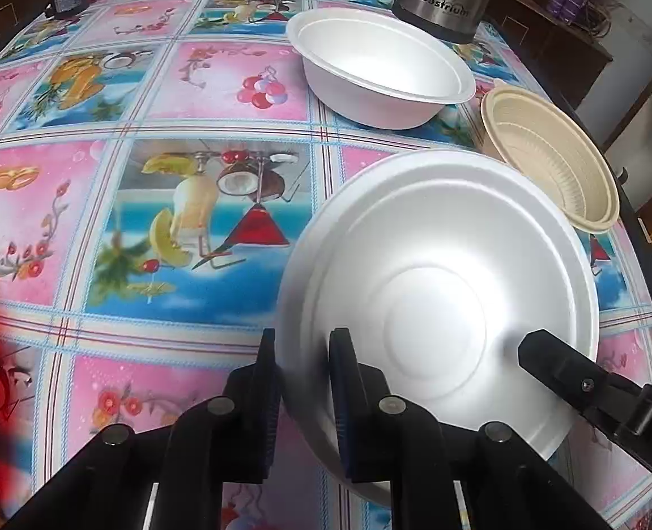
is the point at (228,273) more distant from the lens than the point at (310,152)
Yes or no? no
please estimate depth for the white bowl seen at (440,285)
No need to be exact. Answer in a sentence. The white bowl seen at (440,285) sits 0.15 meters from the camera.
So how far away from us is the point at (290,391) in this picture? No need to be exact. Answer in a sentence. Judging by eye, the point at (290,391) is 0.10 meters from the camera.
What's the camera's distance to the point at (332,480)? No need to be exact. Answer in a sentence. From where the picture was taken, the point at (332,480) is about 0.14 meters away.
